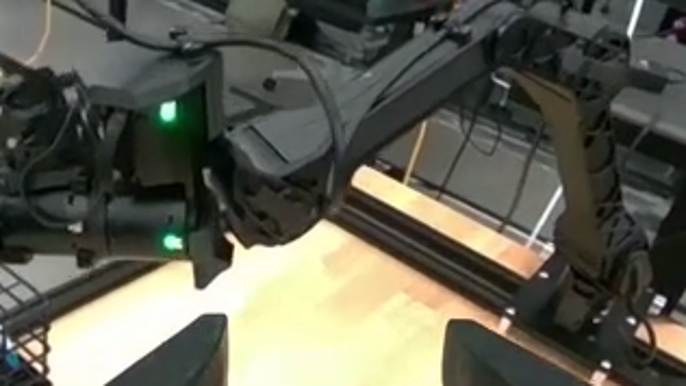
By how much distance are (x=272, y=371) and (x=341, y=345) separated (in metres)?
0.09

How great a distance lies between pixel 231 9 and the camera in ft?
13.17

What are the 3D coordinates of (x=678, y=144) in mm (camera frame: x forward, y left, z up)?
(1085, -487, 70)

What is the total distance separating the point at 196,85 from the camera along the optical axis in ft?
1.21

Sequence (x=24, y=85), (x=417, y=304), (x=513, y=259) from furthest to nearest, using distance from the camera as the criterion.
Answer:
1. (x=513, y=259)
2. (x=417, y=304)
3. (x=24, y=85)

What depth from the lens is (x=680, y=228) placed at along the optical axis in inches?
44.73

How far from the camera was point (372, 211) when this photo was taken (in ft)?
3.01

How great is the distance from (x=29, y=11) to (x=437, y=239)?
3.46 metres

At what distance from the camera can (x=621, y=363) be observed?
751mm

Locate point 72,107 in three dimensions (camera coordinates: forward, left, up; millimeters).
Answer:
(368, 146, 46)

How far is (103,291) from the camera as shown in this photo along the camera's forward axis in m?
0.67

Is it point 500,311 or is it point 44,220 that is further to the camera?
point 500,311

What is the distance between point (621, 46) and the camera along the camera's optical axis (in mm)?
528

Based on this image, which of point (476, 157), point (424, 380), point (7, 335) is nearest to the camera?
point (7, 335)

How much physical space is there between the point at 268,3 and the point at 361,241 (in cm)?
322.5

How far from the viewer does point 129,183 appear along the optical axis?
38.8 centimetres

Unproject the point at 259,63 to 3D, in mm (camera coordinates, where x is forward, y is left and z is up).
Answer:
(3675, 444, 671)

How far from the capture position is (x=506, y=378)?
8.5cm

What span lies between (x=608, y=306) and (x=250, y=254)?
388mm

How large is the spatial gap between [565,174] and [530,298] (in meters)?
0.21

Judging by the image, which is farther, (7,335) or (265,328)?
(265,328)

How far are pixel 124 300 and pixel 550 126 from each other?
417mm

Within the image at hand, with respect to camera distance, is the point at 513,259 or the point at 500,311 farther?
the point at 513,259
